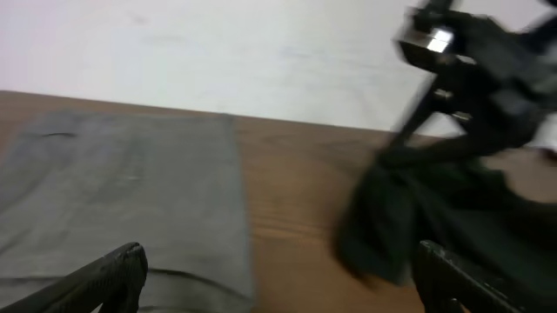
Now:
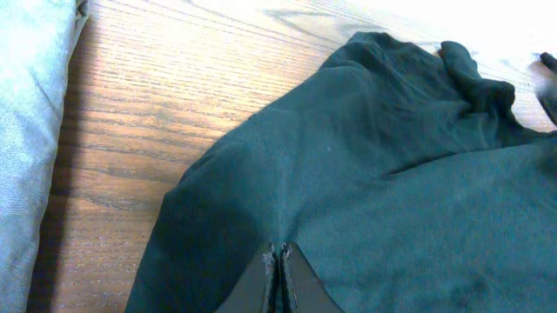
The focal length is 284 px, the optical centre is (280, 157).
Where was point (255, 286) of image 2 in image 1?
on the gripper
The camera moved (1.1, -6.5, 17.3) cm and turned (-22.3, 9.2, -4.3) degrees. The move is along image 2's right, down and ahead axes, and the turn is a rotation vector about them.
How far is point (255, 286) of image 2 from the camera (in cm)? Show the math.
Match in image 1: it moves with the camera, so can't triangulate
Depth ≈ 6.4 cm
